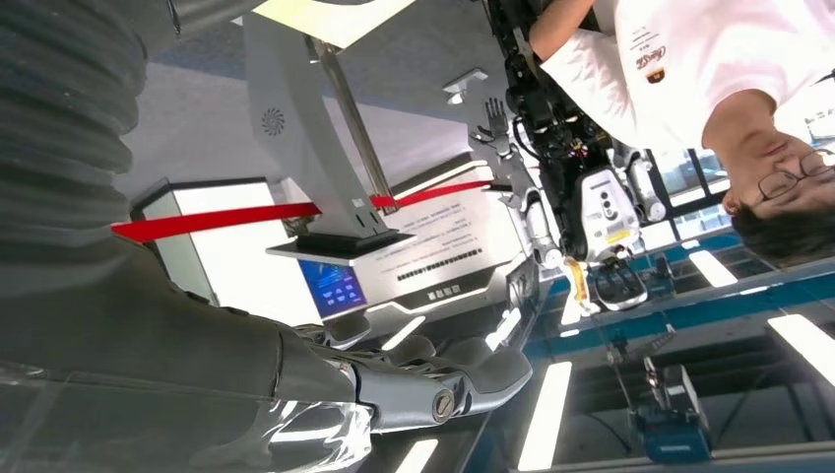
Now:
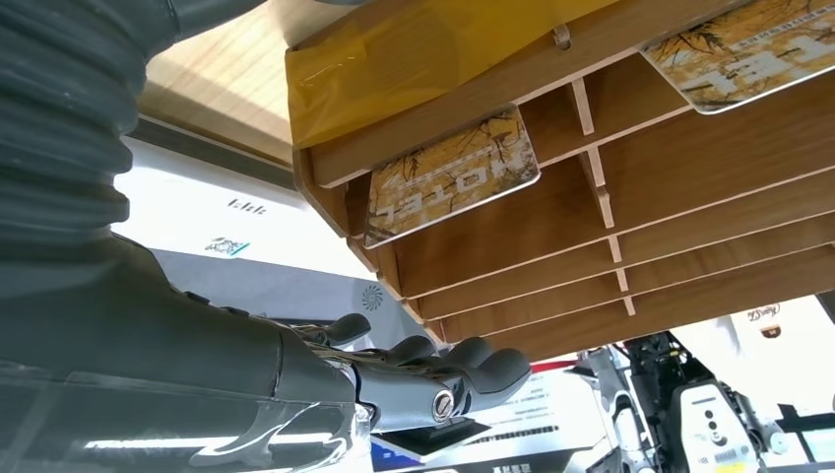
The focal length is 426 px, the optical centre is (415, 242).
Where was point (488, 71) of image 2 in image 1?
out of view
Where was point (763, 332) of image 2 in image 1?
[649, 78]
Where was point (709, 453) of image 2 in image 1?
[603, 227]
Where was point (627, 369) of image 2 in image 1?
[536, 168]
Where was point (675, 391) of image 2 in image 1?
[577, 180]
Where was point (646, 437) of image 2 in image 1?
[553, 224]
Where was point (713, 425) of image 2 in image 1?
[607, 204]
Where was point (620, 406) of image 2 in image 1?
[531, 201]
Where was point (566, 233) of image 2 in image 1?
out of view
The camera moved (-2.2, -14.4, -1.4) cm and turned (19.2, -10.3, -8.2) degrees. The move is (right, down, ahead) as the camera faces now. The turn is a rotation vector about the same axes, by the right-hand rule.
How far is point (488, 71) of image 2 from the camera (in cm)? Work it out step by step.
Same point in image 1: out of view, so can't triangulate
Depth by eye ≈ 14.0 cm
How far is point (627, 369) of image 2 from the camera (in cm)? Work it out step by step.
Same point in image 1: (536, 168)
Lens distortion: small
With the camera's turn undone = (536, 168) rotated by (-19.2, 10.3, 8.2) degrees = (625, 337)
Shift in y = 337 - 369 = -32 px
Pixels from centre = 337 - 242 = 95 px
Depth = (focal length * move down - pixels from centre * move ahead) / shift = (426 * (-14.4) - 95 * (-1.4)) / (-32) = (-6134.4 - (-133)) / (-32) = -6001.4 / (-32) = 187.5 cm
